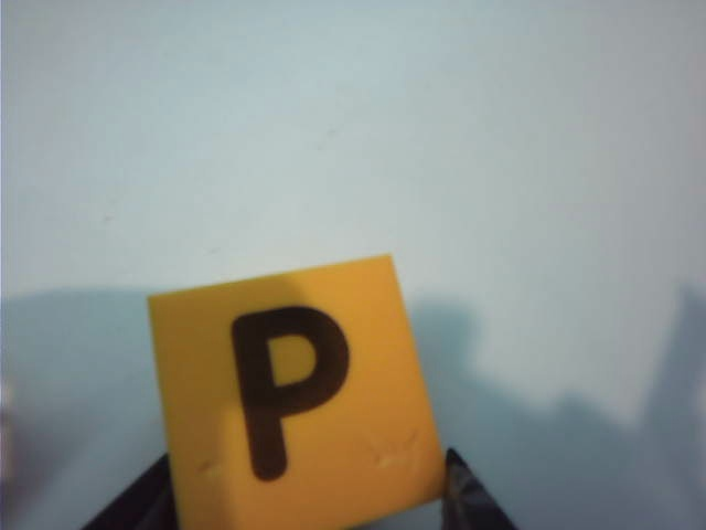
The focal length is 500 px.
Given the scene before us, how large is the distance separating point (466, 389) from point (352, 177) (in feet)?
0.269

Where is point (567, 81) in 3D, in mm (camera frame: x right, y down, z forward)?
(82, -74, 202)

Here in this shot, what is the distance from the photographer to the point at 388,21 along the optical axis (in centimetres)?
19.0

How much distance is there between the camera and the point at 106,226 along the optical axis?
0.155 metres

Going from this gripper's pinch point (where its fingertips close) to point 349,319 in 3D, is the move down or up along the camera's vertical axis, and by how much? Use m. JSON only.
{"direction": "up", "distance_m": 0.027}

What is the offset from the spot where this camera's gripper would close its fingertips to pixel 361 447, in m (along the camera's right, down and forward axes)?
(0.009, -0.005, -0.003)

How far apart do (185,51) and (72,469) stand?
0.443 feet

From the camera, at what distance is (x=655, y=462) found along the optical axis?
7.00 inches

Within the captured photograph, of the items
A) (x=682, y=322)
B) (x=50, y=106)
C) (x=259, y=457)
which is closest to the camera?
(x=259, y=457)

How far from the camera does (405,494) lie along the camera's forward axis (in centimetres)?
9.2

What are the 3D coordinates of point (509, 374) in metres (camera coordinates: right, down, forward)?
(0.050, 0.037, 0.172)

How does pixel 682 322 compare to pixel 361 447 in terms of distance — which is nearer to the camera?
pixel 361 447

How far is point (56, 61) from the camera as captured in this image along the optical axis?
6.35 inches

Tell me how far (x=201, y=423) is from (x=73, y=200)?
101mm

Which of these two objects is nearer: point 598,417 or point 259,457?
point 259,457

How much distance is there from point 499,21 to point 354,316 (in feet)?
0.520

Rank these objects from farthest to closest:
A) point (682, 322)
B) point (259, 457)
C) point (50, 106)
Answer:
point (682, 322), point (50, 106), point (259, 457)

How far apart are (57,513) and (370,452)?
4.01 inches

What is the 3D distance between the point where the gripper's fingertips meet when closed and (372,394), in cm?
1.8

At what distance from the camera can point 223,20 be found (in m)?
0.176

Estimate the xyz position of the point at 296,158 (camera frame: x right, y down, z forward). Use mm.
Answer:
(-23, -37, 172)

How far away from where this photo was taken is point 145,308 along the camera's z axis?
0.499 ft

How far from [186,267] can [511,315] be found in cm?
11.1

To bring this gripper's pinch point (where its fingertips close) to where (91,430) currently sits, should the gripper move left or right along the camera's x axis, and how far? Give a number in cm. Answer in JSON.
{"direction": "left", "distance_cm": 6.8}

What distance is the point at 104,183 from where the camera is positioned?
0.515 feet

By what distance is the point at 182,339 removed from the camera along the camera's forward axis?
0.091m

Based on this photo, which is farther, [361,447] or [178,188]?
[178,188]
